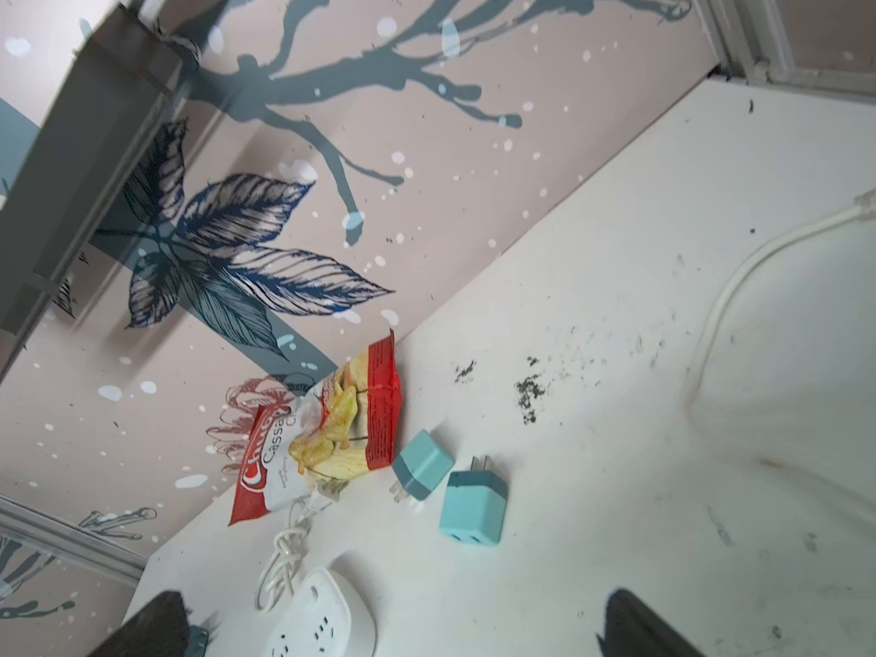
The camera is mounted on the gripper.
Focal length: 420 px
The gap from the gripper tips to the white square socket block is around 280 millimetres.
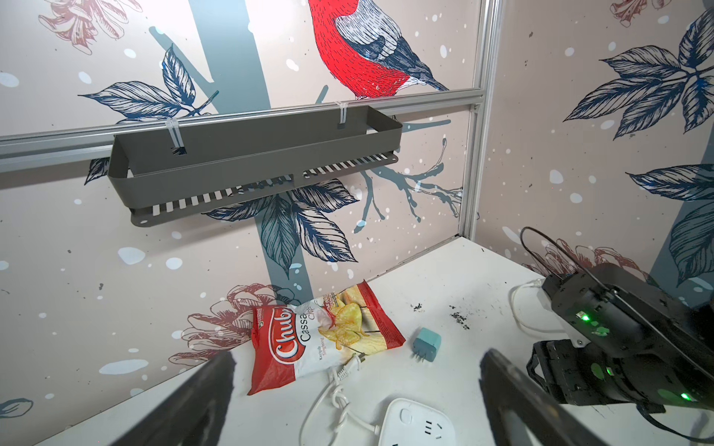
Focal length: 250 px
The gap from the gripper tips to the white power strip near [415, 425] is around 357 millimetres.
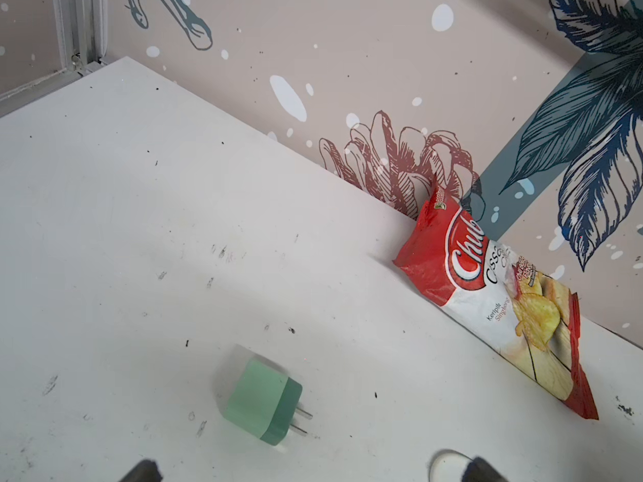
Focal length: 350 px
The gap from the gripper tips to the teal plug is around 155 millimetres.
